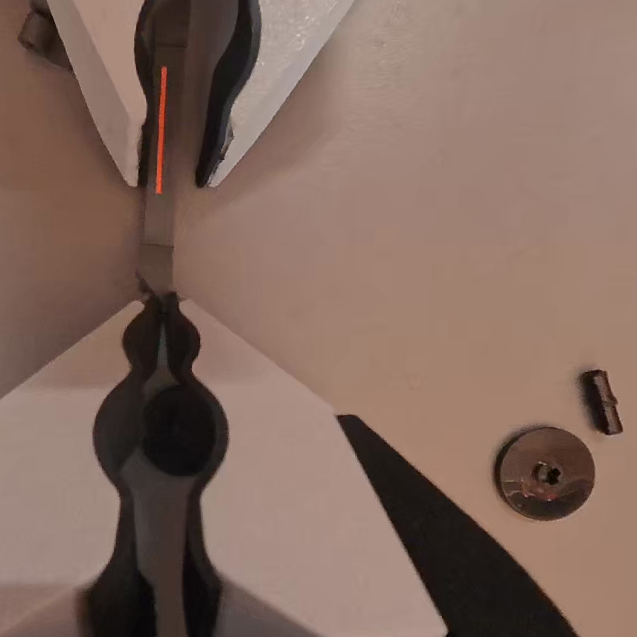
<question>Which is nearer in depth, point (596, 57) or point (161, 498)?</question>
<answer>point (161, 498)</answer>
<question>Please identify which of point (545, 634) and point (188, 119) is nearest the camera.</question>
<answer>It's point (545, 634).</answer>
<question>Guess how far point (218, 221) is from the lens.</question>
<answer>It's roughly 0.154 m from the lens.</answer>
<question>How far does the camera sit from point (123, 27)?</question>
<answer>It's 0.108 m away.</answer>
